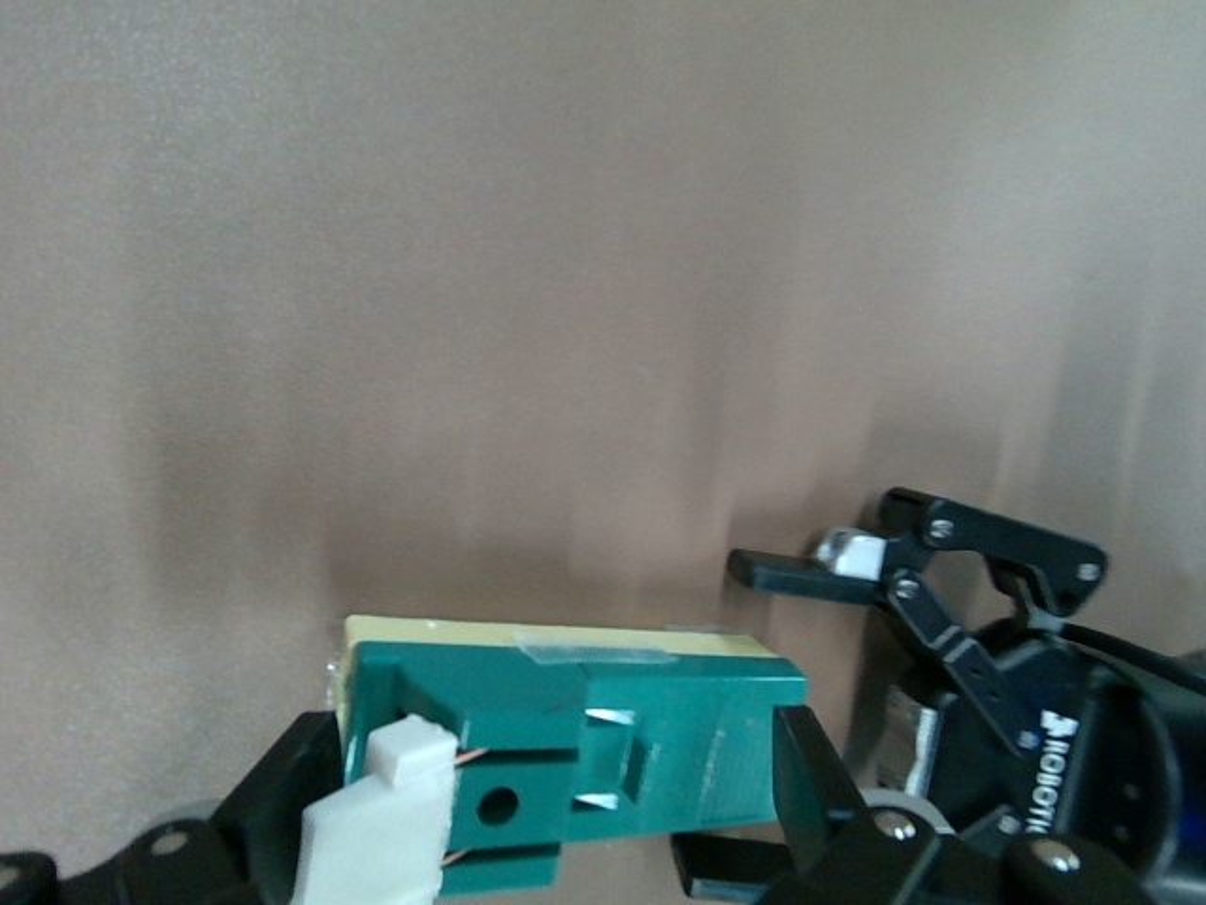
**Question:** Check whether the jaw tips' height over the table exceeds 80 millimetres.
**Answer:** no

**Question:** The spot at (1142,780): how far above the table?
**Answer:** 71 millimetres

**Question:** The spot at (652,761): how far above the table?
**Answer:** 33 millimetres

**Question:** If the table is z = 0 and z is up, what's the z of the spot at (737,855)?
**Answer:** 16 millimetres

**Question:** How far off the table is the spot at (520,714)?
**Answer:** 45 millimetres

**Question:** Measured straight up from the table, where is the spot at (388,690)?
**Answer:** 28 millimetres

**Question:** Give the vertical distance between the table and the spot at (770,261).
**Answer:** 0 millimetres

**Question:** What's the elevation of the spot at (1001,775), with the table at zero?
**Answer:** 48 millimetres

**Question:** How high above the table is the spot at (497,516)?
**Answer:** 0 millimetres

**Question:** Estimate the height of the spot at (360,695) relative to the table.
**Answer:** 28 millimetres

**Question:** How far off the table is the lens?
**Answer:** 183 millimetres

